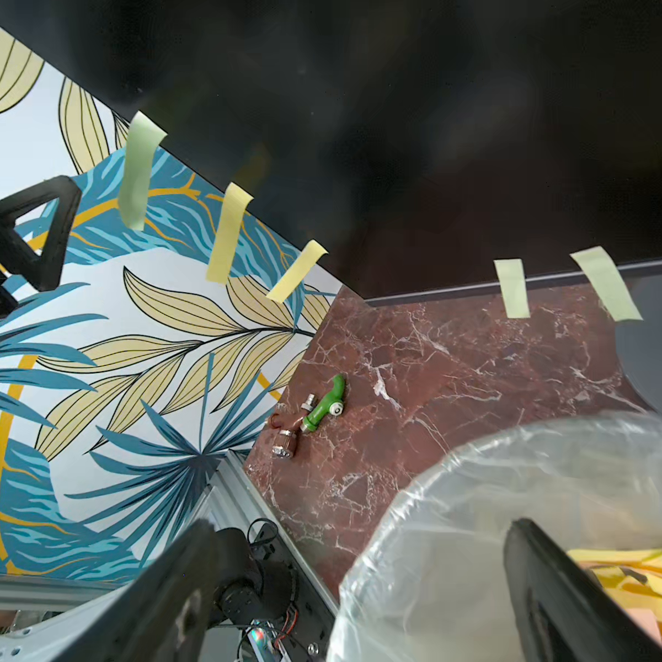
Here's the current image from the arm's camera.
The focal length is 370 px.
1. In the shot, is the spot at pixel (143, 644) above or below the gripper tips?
The spot at pixel (143, 644) appears below the gripper tips in the shot.
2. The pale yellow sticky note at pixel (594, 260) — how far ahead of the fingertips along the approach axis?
About 187 mm, forward only.
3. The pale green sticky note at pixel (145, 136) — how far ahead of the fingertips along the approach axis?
About 213 mm, forward only.
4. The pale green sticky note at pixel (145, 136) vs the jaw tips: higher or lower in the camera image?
In the camera image, the pale green sticky note at pixel (145, 136) appears higher than the jaw tips.
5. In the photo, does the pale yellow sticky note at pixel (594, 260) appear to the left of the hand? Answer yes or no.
no
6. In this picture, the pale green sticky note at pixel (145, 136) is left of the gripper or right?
For the pale green sticky note at pixel (145, 136), it's left.
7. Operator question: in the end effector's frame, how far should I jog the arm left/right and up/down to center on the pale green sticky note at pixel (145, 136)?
In the gripper frame, pointing the fingers straight at the pale green sticky note at pixel (145, 136) calls for a shift of 146 mm left and 82 mm up.
